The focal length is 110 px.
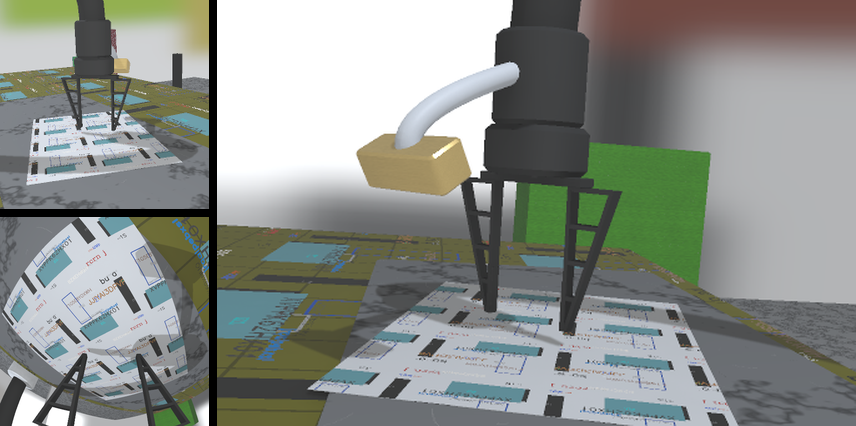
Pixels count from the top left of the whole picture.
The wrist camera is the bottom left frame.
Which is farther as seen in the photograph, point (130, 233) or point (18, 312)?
point (18, 312)

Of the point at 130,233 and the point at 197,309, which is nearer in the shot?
the point at 130,233

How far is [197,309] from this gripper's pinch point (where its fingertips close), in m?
0.125

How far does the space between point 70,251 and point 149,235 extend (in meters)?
0.072

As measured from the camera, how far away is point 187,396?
25.7cm

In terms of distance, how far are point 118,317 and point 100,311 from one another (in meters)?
0.019

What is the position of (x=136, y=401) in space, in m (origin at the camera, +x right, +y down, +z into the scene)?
(0.085, 0.222, 0.238)

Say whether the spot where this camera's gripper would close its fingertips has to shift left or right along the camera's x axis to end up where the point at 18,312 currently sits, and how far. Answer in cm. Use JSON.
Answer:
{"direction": "left", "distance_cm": 12.8}

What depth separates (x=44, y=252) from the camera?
0.082m

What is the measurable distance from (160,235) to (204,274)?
67 millimetres

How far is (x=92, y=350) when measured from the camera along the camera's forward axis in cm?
13.9

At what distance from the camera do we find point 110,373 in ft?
0.537

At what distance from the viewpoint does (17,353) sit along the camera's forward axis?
17.0 cm

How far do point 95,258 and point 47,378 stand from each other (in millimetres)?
248

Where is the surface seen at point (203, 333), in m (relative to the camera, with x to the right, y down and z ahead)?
(0.146, 0.019, 0.114)

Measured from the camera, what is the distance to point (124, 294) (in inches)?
3.92

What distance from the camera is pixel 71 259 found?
86mm

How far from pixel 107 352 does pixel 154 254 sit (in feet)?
0.407

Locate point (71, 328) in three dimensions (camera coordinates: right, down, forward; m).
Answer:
(-0.039, 0.008, 0.124)

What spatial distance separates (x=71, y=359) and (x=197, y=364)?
238 millimetres

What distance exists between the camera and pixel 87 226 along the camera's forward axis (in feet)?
0.229

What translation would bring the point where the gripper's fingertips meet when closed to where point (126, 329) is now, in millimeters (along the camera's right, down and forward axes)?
(16, -34, -10)

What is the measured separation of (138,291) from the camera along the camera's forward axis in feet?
0.317
